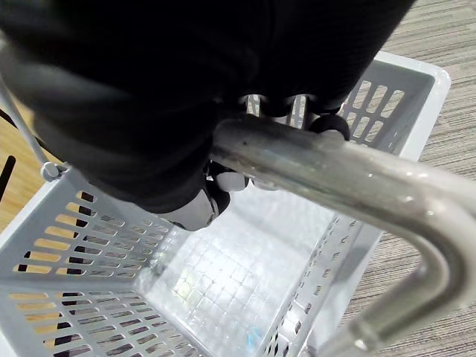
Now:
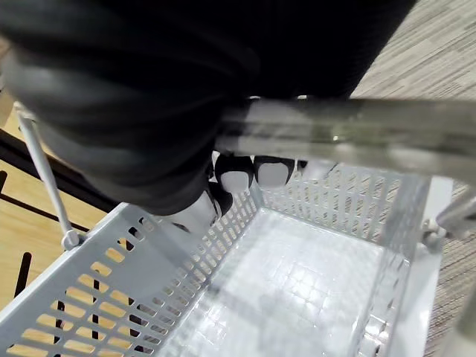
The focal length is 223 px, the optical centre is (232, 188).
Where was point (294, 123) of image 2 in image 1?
moved
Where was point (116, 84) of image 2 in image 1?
on the gripper
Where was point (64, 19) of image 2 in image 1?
on the gripper
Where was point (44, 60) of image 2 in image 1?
on the gripper
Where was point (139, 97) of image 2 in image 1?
on the gripper
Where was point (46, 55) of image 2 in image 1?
on the gripper
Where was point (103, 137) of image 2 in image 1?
on the gripper
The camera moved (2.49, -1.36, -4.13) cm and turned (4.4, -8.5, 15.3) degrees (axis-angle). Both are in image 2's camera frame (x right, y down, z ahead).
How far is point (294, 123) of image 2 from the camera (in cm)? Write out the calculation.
Match in image 1: it moved, so can't triangulate
Depth by eye ≈ 6.2 cm
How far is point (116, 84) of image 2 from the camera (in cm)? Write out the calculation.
Match in image 1: it moves with the camera, so can't triangulate
Depth by eye ≈ 4.5 cm
